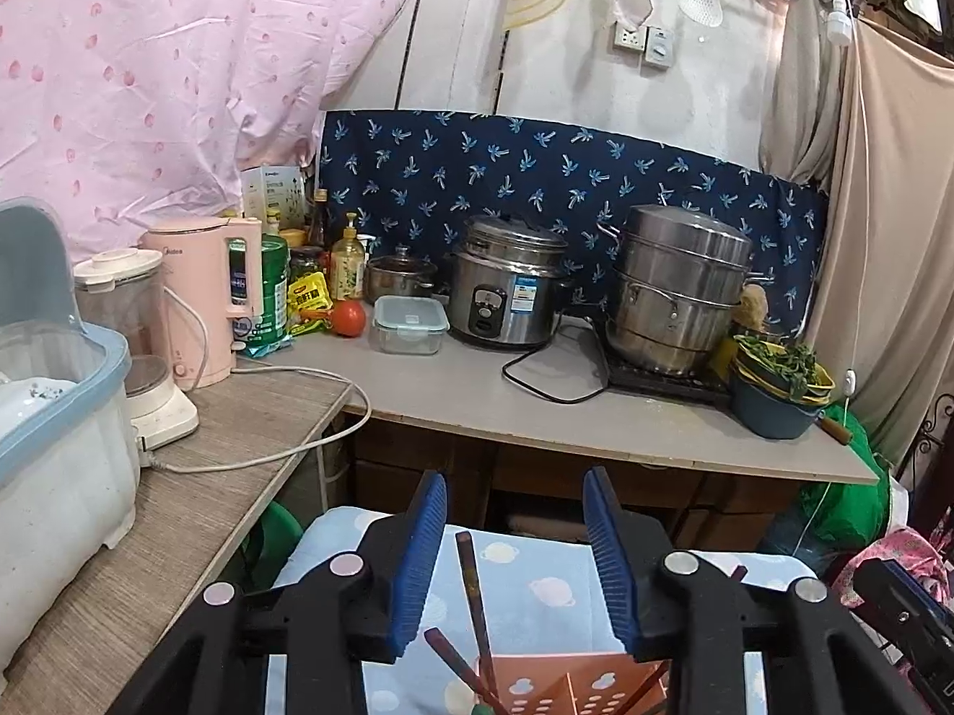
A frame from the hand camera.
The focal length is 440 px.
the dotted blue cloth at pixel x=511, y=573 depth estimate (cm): 46
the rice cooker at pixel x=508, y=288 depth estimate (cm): 89
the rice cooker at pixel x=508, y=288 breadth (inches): 9
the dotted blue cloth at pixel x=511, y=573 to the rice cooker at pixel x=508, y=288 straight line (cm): 58
